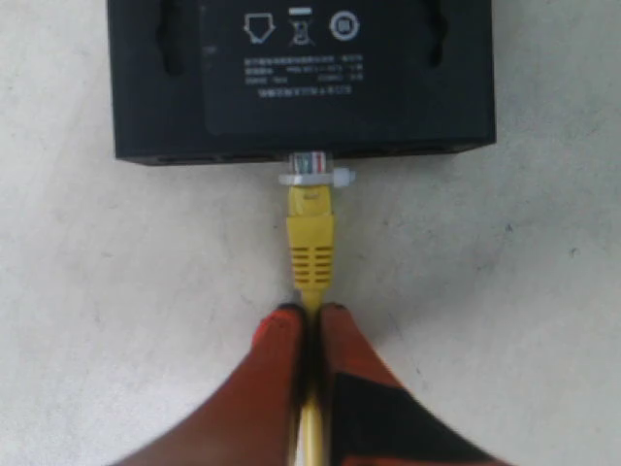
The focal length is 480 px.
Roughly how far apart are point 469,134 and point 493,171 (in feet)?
0.110

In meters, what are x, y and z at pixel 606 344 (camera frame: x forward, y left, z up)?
(0.128, -0.079, -0.035)

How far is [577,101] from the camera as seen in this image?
127 millimetres

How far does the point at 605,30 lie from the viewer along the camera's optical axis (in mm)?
127

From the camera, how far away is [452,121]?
0.319ft

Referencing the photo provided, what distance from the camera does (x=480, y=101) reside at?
9.7 cm

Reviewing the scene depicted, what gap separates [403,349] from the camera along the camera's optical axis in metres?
0.126

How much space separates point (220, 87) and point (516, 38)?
3.19 inches

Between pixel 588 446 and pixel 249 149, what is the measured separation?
11.9 centimetres

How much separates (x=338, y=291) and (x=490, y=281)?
4.0cm

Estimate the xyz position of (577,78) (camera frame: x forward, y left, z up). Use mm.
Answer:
(127, -71, 35)

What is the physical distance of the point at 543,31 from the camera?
126mm

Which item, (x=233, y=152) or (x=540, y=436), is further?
(x=540, y=436)

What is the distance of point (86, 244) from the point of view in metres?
0.124

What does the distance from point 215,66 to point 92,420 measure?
0.312ft

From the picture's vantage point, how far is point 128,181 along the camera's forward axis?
124 millimetres

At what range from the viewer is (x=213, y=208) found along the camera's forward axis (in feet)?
0.408

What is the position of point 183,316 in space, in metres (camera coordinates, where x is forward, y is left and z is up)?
(0.124, 0.032, -0.027)

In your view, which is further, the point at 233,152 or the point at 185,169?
the point at 185,169

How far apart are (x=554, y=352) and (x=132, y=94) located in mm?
121

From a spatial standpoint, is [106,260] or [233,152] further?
[106,260]
